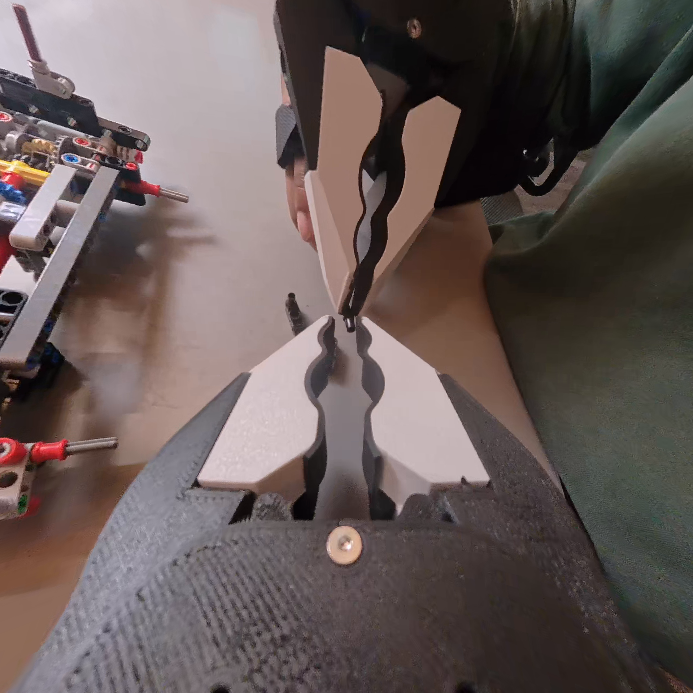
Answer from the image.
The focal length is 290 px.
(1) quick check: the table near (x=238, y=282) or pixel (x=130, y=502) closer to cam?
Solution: pixel (x=130, y=502)
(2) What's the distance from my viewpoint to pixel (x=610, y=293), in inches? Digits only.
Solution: 6.1
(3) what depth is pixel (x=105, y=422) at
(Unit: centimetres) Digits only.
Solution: 14.2
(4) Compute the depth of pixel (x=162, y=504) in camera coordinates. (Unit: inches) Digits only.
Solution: 2.3
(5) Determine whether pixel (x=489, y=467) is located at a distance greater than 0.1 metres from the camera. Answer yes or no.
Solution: No
